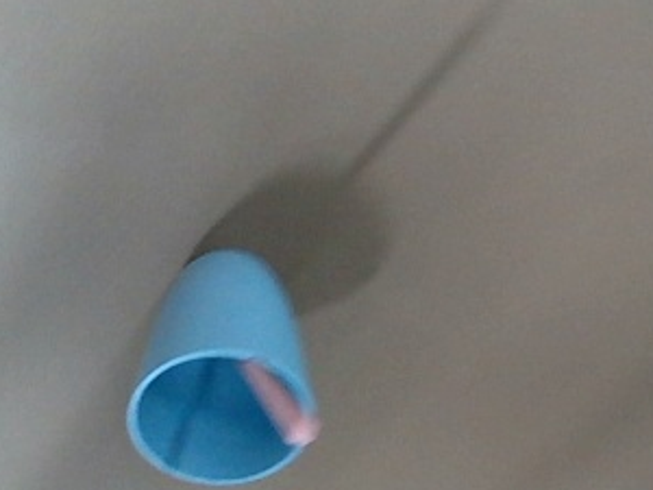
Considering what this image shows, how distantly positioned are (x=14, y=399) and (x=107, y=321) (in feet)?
0.250

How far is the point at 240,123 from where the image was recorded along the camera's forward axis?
40.2 cm

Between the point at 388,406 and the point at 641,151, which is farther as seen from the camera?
the point at 388,406

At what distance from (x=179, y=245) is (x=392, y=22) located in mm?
150

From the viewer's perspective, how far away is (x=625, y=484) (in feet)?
1.807

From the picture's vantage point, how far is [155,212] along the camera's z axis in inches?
16.55

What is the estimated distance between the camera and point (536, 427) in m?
0.516

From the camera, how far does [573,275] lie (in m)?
0.460

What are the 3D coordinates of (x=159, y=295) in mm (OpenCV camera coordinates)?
(-86, 27, 444)

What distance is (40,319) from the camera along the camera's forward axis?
1.459 feet

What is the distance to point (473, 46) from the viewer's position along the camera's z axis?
1.289ft

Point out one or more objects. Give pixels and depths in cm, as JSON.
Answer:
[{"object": "cup", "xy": [220, 388], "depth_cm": 43.3}, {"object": "chopstick", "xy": [286, 408], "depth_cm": 38.0}]

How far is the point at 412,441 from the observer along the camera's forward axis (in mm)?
512

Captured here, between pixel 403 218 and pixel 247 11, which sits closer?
pixel 247 11

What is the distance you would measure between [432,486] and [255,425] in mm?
178

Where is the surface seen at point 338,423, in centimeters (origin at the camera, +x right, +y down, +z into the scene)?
(0.7, 10.7, 49.9)

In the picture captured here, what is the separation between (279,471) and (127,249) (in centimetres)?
17.6

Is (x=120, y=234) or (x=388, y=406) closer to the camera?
(x=120, y=234)
